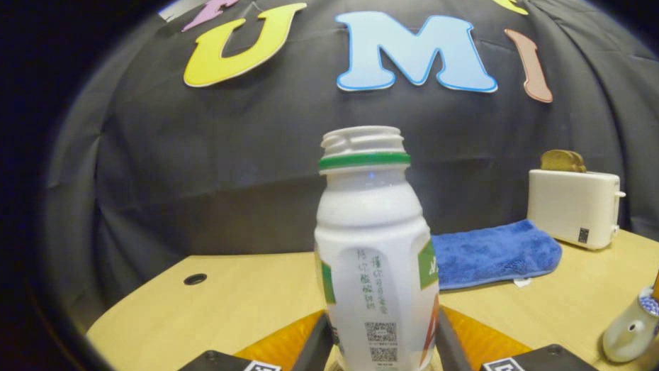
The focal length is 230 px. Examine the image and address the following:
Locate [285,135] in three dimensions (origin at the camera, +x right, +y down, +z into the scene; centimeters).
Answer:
(-9.4, -11.8, 46.0)

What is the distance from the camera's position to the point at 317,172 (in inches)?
17.89

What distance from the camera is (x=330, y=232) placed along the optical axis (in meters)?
0.086

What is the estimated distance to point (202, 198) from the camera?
0.499 metres

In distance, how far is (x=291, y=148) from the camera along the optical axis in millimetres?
459

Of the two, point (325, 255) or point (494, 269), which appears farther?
point (494, 269)

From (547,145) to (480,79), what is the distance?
0.863ft

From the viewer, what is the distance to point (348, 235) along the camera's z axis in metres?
0.081

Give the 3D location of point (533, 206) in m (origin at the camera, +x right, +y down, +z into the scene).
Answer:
(0.449, 0.036, 0.353)

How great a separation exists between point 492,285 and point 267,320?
0.318 meters

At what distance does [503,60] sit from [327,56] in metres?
0.453

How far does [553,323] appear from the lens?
101 millimetres

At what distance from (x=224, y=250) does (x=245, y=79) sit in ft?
1.537

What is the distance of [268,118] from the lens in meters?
0.463

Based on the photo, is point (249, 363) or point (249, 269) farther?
point (249, 269)

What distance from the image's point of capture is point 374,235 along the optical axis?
0.078 m

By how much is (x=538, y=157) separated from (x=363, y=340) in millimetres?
605

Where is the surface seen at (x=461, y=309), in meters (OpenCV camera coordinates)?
(0.150, 0.166, 0.195)

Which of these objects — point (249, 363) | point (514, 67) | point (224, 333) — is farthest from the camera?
point (514, 67)

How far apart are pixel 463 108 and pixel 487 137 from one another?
90mm

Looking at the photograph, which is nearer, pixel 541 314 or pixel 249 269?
pixel 541 314

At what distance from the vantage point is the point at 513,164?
393mm

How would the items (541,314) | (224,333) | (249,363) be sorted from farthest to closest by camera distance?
(224,333)
(541,314)
(249,363)
